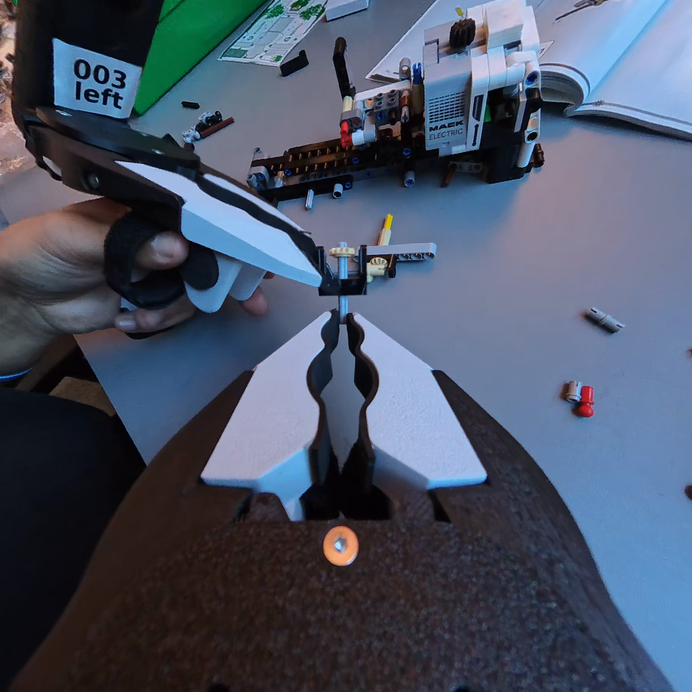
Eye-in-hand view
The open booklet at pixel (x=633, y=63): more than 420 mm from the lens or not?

no

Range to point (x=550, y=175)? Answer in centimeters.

The camera is 19 cm from point (x=550, y=175).

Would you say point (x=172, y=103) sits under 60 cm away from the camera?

yes

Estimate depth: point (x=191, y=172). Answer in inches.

The depth is 6 in.

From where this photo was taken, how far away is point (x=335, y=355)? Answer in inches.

About 7 in.

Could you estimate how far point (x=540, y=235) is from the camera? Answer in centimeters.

It's roughly 18 cm from the lens.

